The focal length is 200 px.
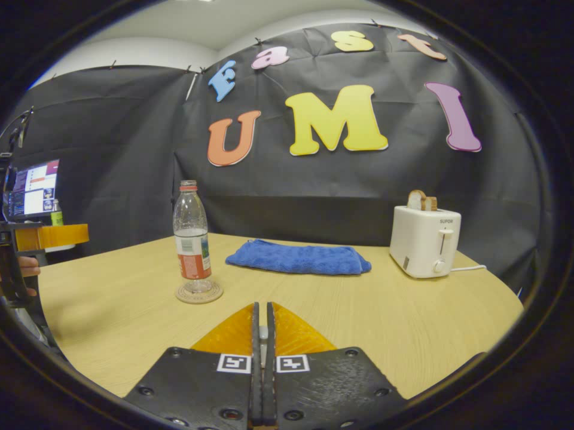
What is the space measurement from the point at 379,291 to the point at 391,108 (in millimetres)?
673

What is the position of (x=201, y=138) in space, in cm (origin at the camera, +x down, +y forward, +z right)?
(-56.3, 107.4, -51.6)

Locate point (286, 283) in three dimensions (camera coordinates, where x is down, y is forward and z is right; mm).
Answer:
(153, 368, 2)

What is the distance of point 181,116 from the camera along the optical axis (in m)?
1.194

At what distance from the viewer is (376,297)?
0.297 m

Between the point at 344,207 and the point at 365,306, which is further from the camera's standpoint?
the point at 344,207

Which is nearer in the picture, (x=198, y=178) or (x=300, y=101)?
(x=300, y=101)

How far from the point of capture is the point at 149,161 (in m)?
1.049

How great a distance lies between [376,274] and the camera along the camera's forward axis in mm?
400

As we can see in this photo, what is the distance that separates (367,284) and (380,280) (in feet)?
0.132

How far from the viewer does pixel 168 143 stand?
1155mm

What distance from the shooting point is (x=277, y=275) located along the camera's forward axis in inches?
16.28

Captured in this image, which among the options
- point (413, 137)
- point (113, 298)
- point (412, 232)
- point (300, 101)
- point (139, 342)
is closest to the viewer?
point (139, 342)

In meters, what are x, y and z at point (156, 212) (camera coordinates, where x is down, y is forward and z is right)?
(-0.043, 1.116, -0.866)

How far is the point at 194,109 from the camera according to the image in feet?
3.697

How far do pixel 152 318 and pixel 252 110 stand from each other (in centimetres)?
104.8

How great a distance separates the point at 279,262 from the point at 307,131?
594 mm

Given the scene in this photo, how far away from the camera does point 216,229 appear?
3.423 feet

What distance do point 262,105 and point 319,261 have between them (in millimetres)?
876

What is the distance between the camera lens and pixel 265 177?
851 mm

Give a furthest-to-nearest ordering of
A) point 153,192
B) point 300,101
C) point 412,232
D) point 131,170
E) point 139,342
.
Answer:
point 153,192
point 131,170
point 300,101
point 412,232
point 139,342

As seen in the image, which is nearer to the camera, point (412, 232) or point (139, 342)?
point (139, 342)

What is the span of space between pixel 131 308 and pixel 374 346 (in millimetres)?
370
